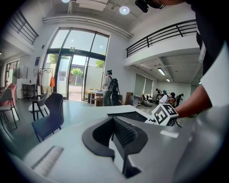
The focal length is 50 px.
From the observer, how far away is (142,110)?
2.97m

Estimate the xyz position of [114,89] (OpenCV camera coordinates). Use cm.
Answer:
(6.4, -3.3, 162.6)

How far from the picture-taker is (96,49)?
265.9 centimetres

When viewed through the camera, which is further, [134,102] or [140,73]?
[140,73]

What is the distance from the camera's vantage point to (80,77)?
2.60m

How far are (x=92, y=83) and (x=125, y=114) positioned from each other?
2871 millimetres

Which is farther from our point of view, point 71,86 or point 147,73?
point 147,73

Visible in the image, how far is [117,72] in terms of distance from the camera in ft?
10.30

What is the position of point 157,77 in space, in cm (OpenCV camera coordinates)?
(477.6, -137.0, 468.5)

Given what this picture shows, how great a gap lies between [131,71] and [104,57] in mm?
2001

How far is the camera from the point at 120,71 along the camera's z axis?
3242mm

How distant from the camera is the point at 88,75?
2759mm

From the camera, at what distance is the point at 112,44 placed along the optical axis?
2.76 m

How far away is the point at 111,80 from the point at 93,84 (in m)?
1.61

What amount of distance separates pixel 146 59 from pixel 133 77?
1.83 meters

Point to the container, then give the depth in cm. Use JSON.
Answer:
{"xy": [125, 115], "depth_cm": 34.0}

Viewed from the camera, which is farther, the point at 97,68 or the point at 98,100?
the point at 97,68

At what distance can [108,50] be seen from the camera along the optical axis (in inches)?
107.26
